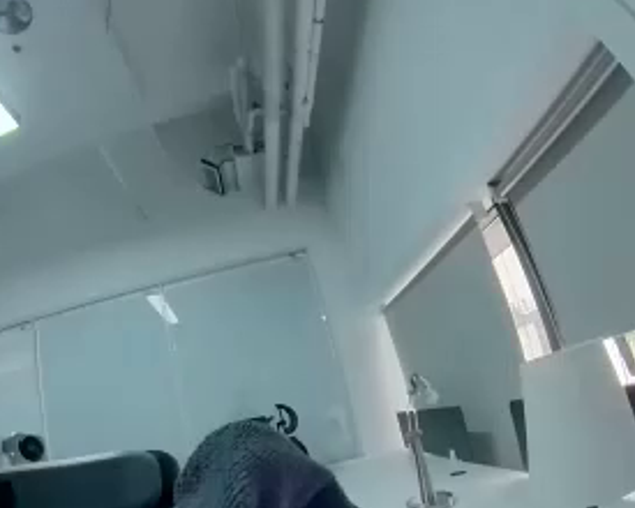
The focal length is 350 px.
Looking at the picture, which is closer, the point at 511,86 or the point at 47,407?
the point at 511,86

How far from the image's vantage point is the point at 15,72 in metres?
1.985

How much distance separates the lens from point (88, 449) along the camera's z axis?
199.5cm

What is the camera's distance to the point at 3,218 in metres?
2.734

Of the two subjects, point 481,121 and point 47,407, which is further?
point 47,407

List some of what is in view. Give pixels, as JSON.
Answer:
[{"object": "white-shaded lamp", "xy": [583, 428]}]

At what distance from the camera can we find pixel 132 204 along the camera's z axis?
108.15 inches

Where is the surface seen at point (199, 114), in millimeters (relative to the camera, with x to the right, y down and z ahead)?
(-1007, -1318, 3128)

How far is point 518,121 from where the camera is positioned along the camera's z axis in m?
1.113

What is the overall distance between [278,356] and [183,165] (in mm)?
1959

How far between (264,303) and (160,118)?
1.914 metres

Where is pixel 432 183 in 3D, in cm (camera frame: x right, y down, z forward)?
(49.5, -31.1, 157.6)

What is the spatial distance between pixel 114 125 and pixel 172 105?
0.548 m

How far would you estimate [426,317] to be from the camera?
208.6cm

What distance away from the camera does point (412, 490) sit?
1205 mm

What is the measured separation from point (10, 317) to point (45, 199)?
123.5 cm

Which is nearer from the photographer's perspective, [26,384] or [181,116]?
[26,384]

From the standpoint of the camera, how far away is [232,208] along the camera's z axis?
3.067 m
